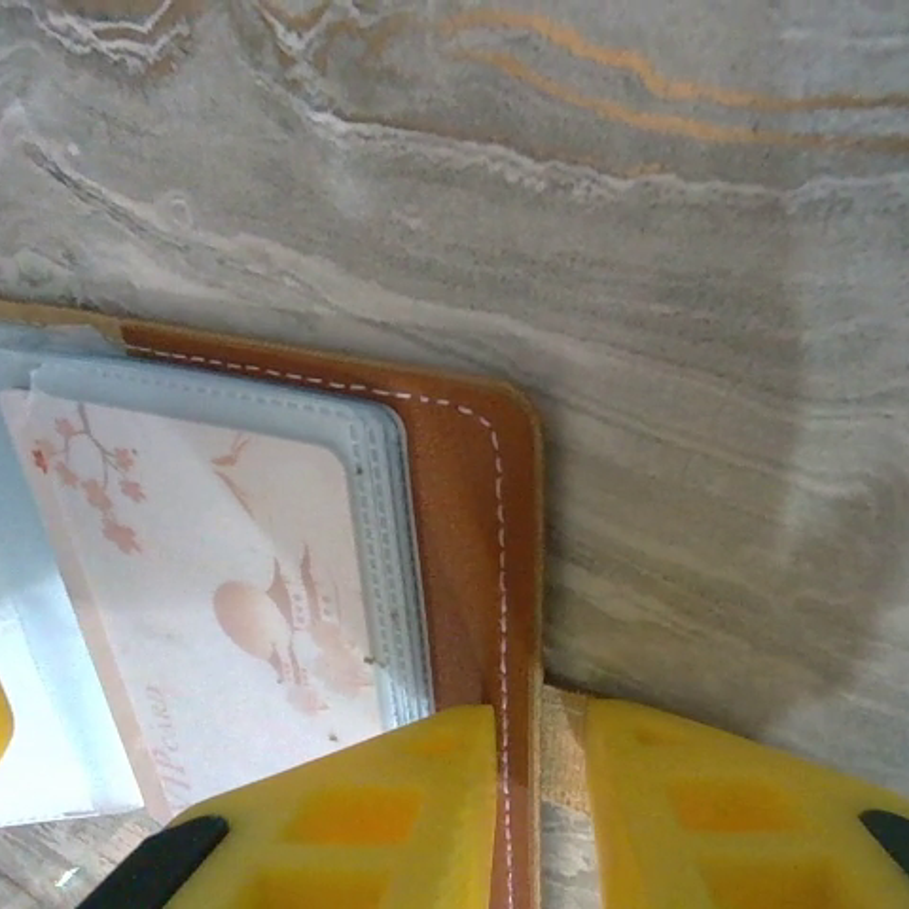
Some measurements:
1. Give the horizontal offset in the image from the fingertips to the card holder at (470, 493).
8 millimeters left
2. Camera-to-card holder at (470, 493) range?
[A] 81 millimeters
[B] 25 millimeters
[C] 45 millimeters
A
